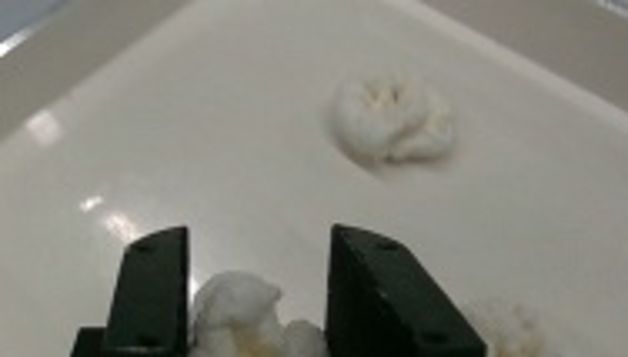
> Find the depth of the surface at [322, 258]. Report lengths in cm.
14.6 cm.
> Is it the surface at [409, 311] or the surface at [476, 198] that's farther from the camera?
The surface at [476, 198].
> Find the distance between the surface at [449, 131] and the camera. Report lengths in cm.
15.7 cm.
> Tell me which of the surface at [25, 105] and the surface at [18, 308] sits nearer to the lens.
The surface at [18, 308].
